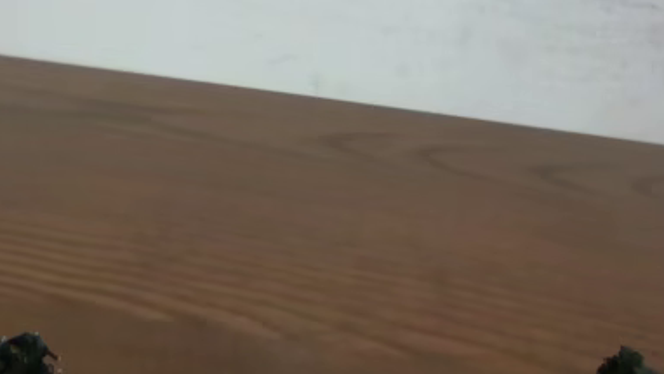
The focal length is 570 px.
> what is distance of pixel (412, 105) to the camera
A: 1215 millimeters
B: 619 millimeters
B
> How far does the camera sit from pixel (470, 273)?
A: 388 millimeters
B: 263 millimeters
A
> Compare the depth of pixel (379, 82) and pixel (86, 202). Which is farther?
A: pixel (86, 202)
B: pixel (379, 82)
B
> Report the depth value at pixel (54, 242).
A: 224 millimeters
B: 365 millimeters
B
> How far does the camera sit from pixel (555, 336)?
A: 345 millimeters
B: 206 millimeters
A
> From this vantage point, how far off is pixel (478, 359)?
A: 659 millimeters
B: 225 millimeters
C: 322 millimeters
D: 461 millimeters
C
